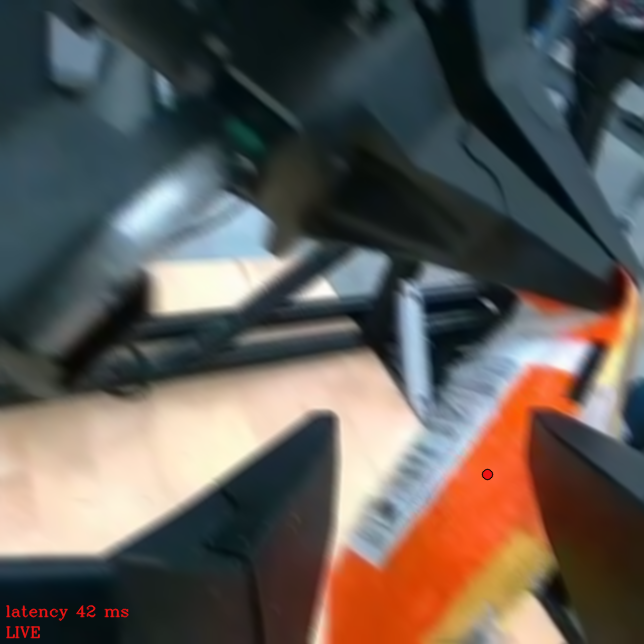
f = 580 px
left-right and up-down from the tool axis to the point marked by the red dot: Right 1.2 centimeters and down 1.1 centimeters
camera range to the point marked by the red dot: 11.4 centimeters
